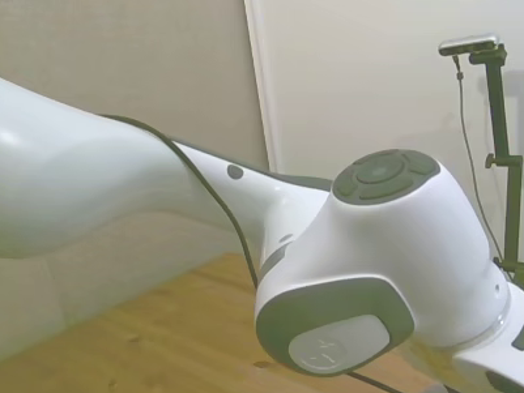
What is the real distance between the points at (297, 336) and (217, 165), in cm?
15.9
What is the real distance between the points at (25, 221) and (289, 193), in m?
0.21
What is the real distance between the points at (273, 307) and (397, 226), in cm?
10.1
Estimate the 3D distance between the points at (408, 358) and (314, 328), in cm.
20.6
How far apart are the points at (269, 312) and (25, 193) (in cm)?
16.7
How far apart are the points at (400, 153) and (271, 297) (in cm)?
13.1
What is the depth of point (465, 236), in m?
0.33
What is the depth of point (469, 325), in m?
0.35
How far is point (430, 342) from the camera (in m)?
0.37
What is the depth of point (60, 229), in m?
0.32
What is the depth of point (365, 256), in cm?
32.9
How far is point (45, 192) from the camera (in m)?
0.30
